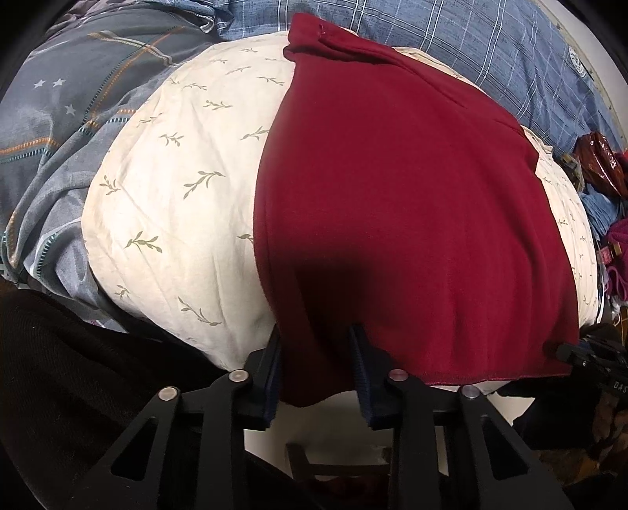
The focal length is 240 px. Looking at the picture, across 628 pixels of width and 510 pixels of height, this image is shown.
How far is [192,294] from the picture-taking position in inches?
6.46

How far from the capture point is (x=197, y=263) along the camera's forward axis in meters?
0.159

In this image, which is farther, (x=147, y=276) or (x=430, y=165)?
(x=430, y=165)

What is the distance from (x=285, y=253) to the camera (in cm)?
14.6

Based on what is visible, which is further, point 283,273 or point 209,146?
point 209,146

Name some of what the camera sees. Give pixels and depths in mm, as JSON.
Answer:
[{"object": "leaf-print pillow", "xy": [176, 177], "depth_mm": 158}, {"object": "red garment", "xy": [393, 188], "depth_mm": 173}]

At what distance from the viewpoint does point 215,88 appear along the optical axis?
209 mm

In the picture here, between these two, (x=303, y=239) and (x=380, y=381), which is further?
(x=303, y=239)

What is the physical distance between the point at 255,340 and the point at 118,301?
0.498 ft

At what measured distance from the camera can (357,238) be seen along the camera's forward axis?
15.7 cm

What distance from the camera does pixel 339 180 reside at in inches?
6.61

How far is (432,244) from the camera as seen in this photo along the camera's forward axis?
163mm

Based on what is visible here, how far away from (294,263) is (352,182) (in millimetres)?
76

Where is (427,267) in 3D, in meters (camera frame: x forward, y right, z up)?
(0.158, 0.078, 0.000)

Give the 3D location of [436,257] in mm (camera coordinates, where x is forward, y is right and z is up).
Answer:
(161, 88, 8)

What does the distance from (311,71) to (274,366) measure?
0.314 m

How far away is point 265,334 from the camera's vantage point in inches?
7.29

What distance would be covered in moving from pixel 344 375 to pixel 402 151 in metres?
0.185
